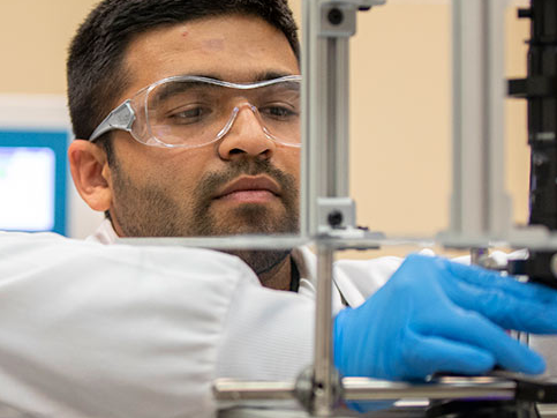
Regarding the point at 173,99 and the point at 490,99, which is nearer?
the point at 490,99

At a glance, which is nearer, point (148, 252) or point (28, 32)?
point (148, 252)

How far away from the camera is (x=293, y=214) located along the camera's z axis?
1.42m

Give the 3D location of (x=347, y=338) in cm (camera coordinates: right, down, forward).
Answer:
(6, 11, 93)

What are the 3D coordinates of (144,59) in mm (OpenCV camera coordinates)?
(-177, -197, 1502)

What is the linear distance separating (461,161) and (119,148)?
84 centimetres

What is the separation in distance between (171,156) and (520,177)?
0.69m

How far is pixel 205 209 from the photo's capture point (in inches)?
55.6

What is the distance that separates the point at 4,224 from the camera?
251cm

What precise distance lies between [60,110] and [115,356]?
1.74 m

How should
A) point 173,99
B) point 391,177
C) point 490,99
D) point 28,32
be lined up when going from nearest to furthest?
point 490,99
point 391,177
point 173,99
point 28,32

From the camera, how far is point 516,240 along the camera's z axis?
744mm

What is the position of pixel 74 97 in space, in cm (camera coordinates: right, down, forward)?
(-30, -16, 165)

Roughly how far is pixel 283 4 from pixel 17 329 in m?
0.79

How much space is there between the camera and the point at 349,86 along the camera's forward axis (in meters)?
0.90

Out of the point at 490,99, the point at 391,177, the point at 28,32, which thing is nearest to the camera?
the point at 490,99

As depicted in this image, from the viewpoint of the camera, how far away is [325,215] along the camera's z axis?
88 cm

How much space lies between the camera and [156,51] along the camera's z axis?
4.90ft

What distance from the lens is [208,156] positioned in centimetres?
139

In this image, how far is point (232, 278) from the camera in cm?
89

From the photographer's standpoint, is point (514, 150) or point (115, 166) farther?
point (115, 166)

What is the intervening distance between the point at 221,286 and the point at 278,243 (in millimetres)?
72

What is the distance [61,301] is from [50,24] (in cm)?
248
